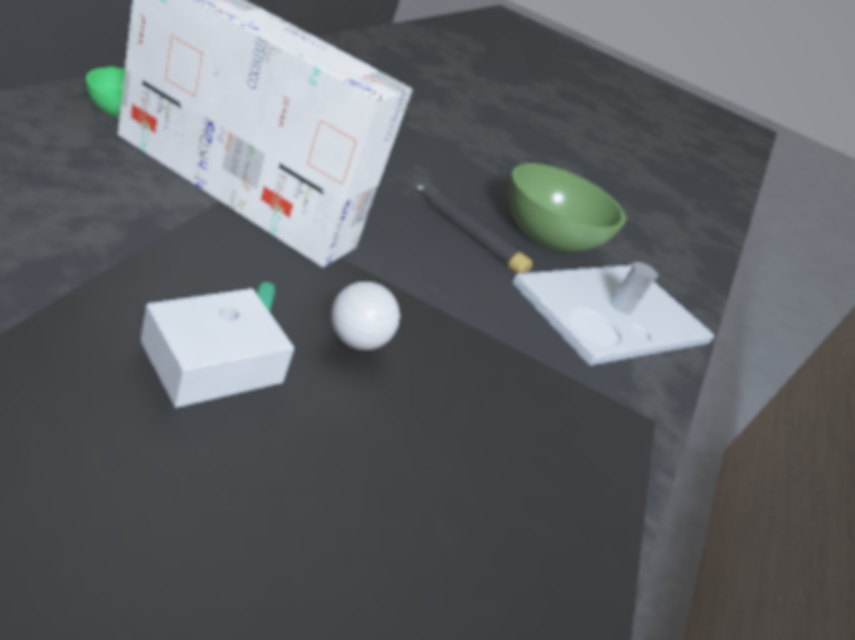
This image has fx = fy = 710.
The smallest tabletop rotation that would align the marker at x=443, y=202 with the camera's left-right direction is 43 degrees.
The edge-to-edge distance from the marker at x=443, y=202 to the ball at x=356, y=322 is 15.7 centimeters.
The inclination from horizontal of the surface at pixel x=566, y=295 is 0 degrees.
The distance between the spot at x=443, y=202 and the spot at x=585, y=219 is 14.1 centimeters.
